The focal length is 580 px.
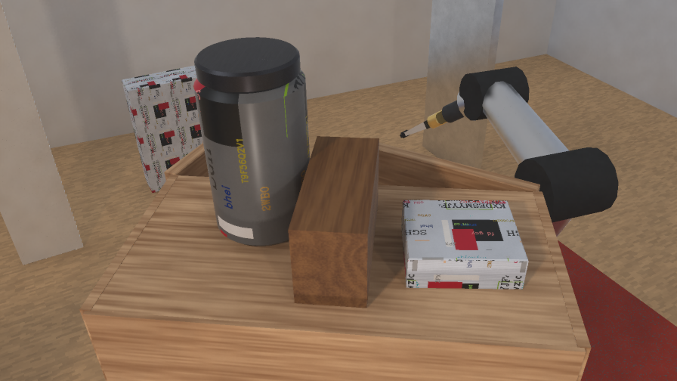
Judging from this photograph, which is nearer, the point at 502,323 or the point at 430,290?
the point at 502,323

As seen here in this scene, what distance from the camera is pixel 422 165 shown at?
1.873ft

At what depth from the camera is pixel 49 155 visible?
2078 mm

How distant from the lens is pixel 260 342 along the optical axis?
1.310 ft

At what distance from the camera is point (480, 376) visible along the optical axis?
0.392 metres

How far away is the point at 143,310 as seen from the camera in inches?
16.01

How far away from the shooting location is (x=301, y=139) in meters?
0.427

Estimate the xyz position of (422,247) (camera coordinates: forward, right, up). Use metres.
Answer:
(0.414, 0.060, -0.041)

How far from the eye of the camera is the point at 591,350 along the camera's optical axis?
41.99 inches

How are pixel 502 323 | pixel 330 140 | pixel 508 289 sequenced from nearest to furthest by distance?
1. pixel 502 323
2. pixel 508 289
3. pixel 330 140

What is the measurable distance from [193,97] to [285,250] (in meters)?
2.178

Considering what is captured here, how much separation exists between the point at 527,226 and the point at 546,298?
0.085 meters

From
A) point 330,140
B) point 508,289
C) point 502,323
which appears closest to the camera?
point 502,323

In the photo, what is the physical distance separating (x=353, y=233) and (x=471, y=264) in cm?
9.3

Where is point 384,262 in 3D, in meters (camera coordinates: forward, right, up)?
(0.444, 0.035, -0.055)

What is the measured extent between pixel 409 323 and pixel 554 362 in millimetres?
96

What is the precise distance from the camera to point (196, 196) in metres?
0.525

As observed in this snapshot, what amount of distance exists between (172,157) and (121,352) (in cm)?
226.9

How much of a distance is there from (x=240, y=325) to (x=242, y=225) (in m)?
0.084

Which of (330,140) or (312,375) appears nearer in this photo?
(312,375)

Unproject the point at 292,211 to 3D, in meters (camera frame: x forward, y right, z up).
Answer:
(0.449, -0.035, -0.016)

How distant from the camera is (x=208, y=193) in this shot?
0.528m

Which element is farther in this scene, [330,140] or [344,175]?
[330,140]
